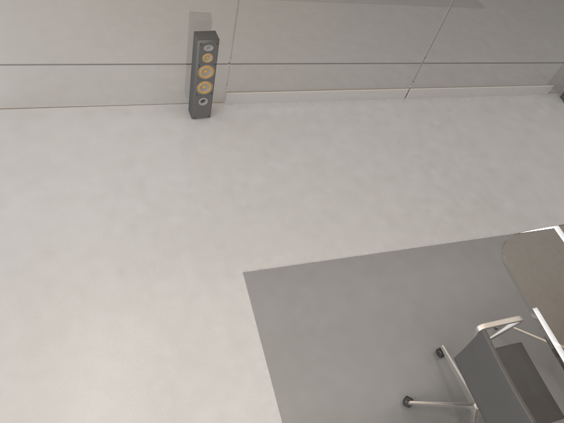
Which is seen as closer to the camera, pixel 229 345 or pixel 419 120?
pixel 229 345

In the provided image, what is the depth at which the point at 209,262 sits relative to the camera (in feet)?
10.2

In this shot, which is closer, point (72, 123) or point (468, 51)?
point (72, 123)

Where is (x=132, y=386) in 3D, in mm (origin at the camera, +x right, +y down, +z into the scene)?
(-780, 911, 2576)

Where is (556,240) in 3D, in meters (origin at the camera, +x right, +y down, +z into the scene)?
(1.56, 0.17, 2.83)

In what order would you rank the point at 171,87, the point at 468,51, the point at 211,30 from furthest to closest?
the point at 468,51 > the point at 171,87 > the point at 211,30

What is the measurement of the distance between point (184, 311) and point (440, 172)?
240 centimetres

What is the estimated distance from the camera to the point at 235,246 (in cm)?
323

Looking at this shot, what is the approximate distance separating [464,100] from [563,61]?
3.40ft

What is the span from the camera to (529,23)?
14.0 feet

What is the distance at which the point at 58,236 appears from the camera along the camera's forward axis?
3014 mm

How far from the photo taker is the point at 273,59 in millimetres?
3828

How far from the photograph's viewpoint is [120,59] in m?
3.47

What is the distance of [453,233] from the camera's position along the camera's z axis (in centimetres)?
369

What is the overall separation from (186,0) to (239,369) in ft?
7.73

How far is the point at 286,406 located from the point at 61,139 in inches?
93.0

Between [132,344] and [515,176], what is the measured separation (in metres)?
3.36

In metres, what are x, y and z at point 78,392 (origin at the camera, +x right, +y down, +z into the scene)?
(-1.03, 0.92, 2.51)

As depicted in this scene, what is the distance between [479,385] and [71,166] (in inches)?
111

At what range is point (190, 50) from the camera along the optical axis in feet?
11.7

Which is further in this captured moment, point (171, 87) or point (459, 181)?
point (459, 181)

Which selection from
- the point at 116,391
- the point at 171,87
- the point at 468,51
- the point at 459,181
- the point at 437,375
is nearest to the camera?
the point at 116,391

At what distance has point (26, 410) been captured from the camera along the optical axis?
7.91 ft
